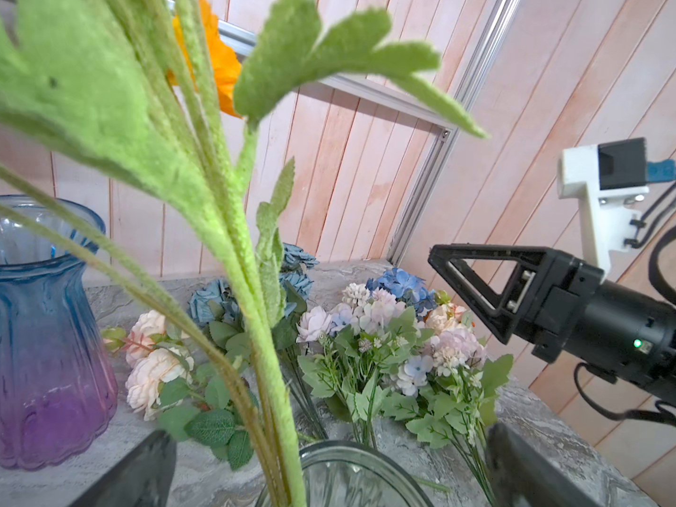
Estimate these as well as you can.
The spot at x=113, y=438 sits 327 mm from the camera.
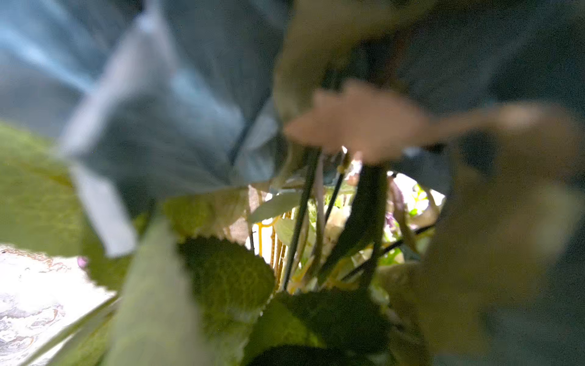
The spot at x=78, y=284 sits 264 mm from the camera.
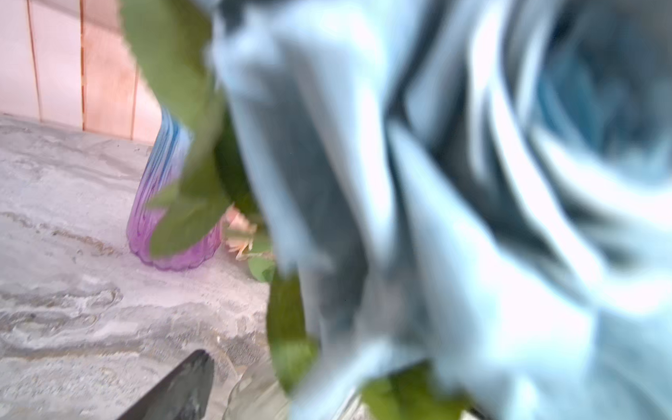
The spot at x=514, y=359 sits 60 mm from the camera.
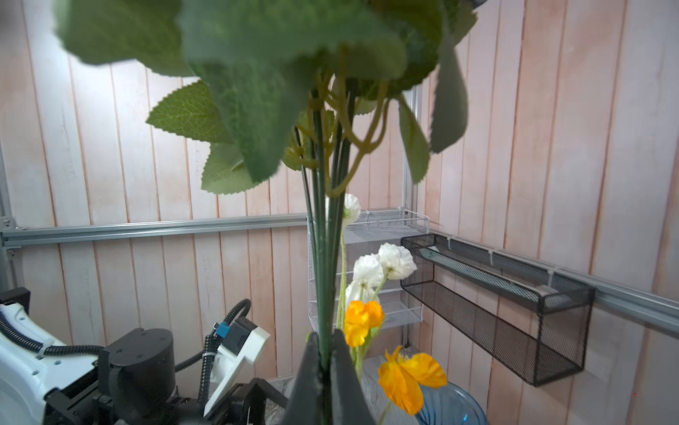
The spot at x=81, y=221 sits 559 mm from the camera.
